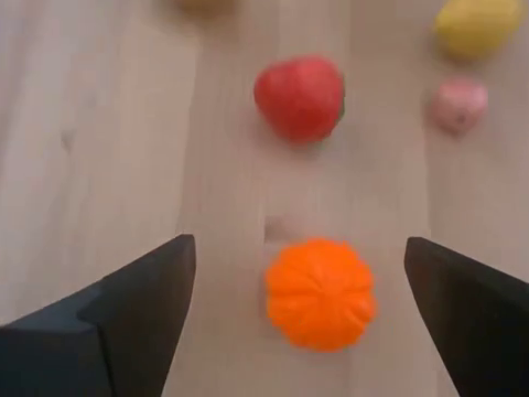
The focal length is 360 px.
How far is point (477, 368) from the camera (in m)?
0.075
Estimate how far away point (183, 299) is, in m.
0.089
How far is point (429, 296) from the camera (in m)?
0.094
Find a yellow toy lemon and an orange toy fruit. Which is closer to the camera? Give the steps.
Yellow toy lemon: at (476, 22), depth ≈ 20.7 cm
Orange toy fruit: at (317, 277), depth ≈ 15.8 cm
Compare the depths: 15.8 < 20.7
Closer: orange toy fruit
